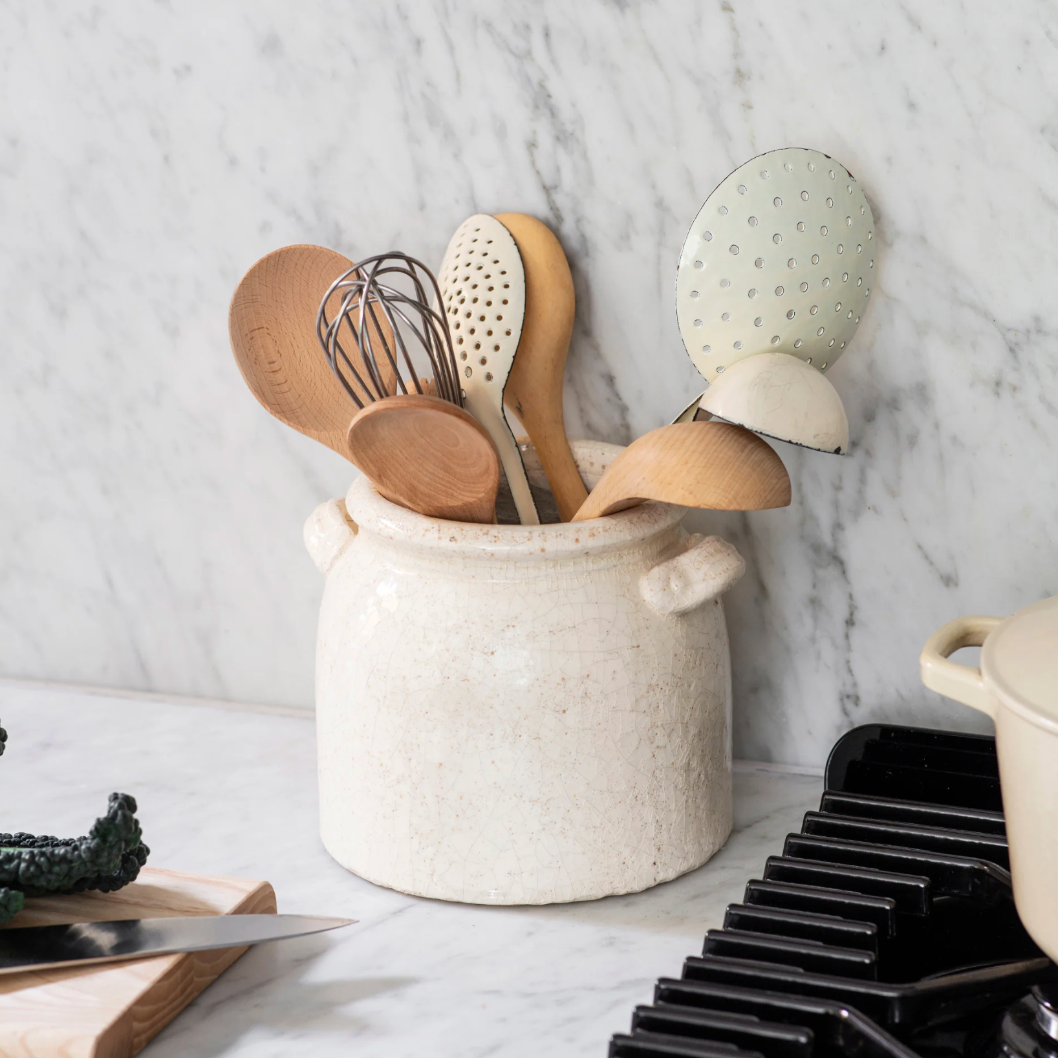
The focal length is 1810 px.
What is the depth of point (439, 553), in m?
0.898
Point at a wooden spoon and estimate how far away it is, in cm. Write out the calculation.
Location: (545, 357)
Opposite edges: (532, 217), (562, 520)
Span in the image = √((562 - 532)² + (520 - 217)²) = 304 px
Physical span ≈ 16.7 cm
Distance = focal length × physical span / span in the image = 1810 × 16.7 / 304 = 99.4 cm
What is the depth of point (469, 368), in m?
0.969
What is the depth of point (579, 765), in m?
0.898
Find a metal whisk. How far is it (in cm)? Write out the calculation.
Location: (387, 330)
Opposite edges: (359, 262), (414, 392)
Span in the image = √((414 - 359)² + (392 - 262)²) = 141 px
Physical span ≈ 7.5 cm
Distance = focal length × physical span / span in the image = 1810 × 7.5 / 141 = 96.3 cm
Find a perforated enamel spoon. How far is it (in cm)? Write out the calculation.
Location: (488, 334)
Opposite edges: (473, 217), (524, 524)
Span in the image = √((524 - 473)² + (524 - 217)²) = 311 px
Physical span ≈ 16.7 cm
Distance = focal length × physical span / span in the image = 1810 × 16.7 / 311 = 97.2 cm
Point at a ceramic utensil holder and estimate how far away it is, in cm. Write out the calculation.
Location: (520, 698)
Opposite edges: (317, 654), (727, 743)
Span in the image = √((727 - 317)² + (743 - 654)²) = 420 px
Physical span ≈ 21.0 cm
Distance = focal length × physical span / span in the image = 1810 × 21.0 / 420 = 90.5 cm
